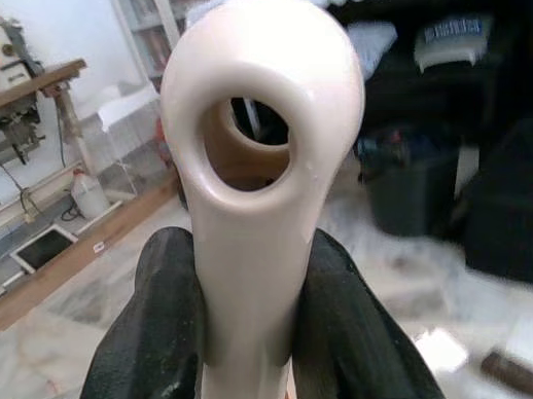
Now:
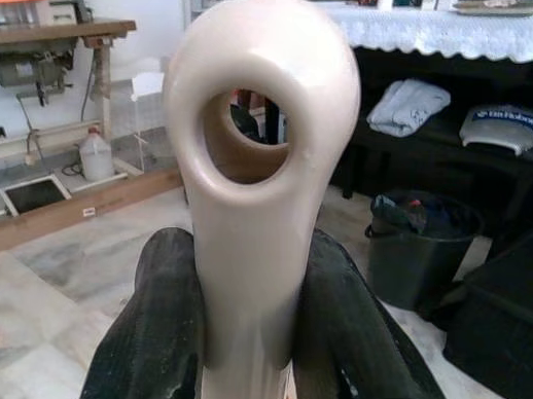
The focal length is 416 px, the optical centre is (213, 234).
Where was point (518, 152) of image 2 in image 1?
[473, 62]
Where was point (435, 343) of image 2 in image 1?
[456, 260]
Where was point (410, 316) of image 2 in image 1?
[425, 241]
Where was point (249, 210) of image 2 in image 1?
moved
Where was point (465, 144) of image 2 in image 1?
[422, 71]
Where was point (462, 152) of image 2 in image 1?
[422, 79]
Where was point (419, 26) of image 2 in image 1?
out of view
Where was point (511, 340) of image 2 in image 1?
[522, 234]
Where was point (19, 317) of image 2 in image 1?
[67, 362]
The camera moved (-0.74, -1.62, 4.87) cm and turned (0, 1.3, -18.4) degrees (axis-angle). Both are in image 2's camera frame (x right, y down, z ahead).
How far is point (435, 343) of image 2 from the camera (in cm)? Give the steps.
Same point in image 1: (456, 260)
Lens distortion: small
Without the rotation = (456, 260) rotated by (0, -1.3, 18.4) degrees = (423, 333)
Parallax in x = 423 - 435 = -12 px
Pixels from centre = 423 - 213 = 210 px
Depth = (focal length · move right - pixels from centre · move ahead) / parallax = (416 · (-0.74) - 210 · 4.87) / (-12) = (-307.84 - 1022.7) / (-12) = -1330.54 / (-12) = 110.9 cm
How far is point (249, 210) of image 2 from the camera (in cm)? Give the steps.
Same point in image 1: it moved, so can't triangulate
Depth ≈ 6.2 cm
